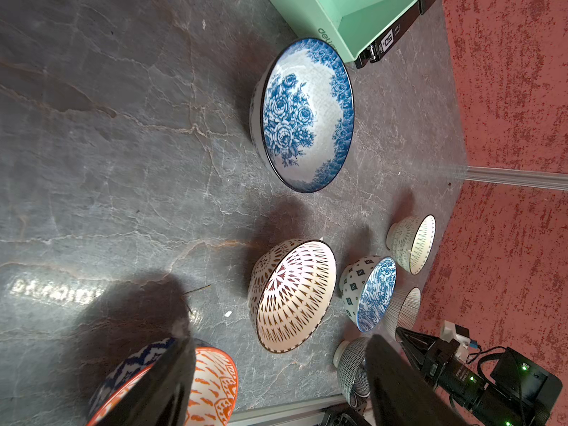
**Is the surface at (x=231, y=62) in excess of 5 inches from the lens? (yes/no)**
yes

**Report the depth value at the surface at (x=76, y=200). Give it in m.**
roughly 0.154 meters

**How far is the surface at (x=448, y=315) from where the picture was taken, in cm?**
roughly 75.6 centimeters

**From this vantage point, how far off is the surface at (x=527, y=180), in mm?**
roughly 754 millimeters

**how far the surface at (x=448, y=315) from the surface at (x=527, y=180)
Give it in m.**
roughly 0.459 meters

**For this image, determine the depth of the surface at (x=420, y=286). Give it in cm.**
roughly 74.5 centimeters

